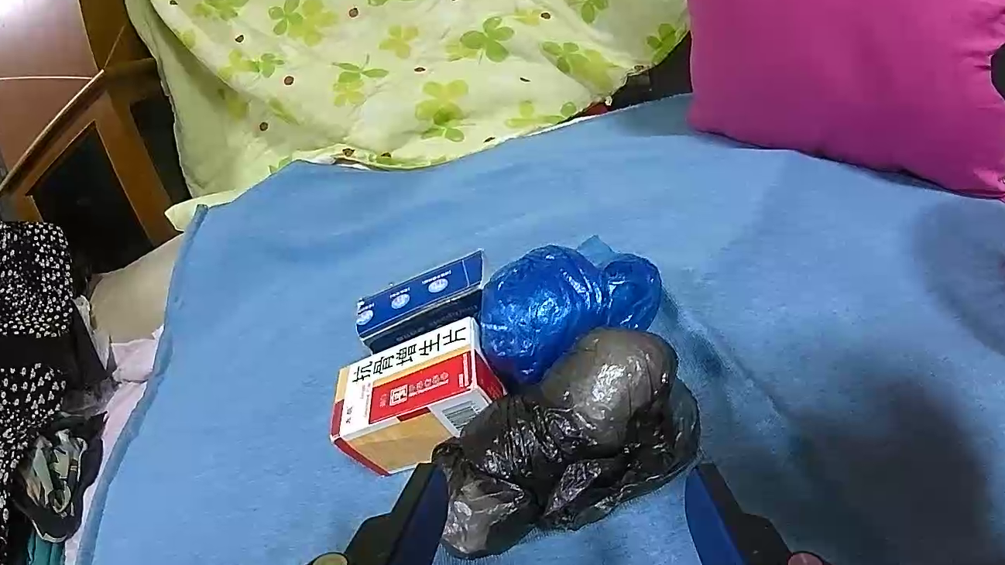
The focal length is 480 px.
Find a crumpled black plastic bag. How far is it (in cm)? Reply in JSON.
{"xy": [576, 432], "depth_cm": 17.5}
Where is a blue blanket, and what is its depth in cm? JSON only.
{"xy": [797, 316], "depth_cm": 25.0}
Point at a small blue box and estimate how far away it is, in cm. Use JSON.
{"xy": [421, 296], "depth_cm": 26.3}
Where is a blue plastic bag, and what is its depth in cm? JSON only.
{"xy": [557, 304], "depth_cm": 21.5}
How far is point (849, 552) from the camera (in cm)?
15.0
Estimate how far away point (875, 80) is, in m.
0.294
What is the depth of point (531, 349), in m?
0.212
